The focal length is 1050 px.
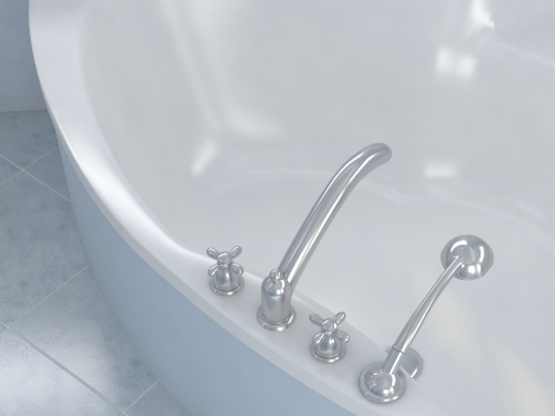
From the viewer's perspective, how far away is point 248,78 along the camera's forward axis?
247 cm

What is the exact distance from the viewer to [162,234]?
5.92ft

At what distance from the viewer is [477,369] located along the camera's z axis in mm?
2117

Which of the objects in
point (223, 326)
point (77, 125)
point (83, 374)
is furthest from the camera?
point (83, 374)

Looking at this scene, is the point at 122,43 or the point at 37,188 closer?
the point at 122,43

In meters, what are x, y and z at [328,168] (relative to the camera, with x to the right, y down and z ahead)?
(0.12, -0.09, 2.51)

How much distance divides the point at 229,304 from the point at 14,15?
1127 mm

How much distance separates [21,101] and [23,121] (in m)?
0.05

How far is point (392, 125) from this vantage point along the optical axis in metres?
2.44

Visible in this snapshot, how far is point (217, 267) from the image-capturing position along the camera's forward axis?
1.67 m

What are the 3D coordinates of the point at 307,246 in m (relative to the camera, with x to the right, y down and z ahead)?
(0.05, 0.06, 1.62)

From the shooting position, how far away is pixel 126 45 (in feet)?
7.68

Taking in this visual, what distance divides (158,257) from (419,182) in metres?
0.88

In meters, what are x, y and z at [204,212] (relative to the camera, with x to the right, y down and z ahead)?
(-0.16, 0.01, 2.42)

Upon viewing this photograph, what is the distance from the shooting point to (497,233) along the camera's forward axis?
238cm

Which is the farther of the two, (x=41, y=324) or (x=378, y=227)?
(x=378, y=227)

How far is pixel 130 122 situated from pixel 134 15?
229 mm

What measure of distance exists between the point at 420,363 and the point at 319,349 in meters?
0.57

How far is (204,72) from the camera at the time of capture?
2.45 meters

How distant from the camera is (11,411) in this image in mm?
2086

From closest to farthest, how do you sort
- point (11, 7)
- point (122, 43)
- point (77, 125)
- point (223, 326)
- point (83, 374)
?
point (223, 326) → point (77, 125) → point (83, 374) → point (122, 43) → point (11, 7)

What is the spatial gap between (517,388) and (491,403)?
0.23 ft

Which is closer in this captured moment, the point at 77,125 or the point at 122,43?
the point at 77,125
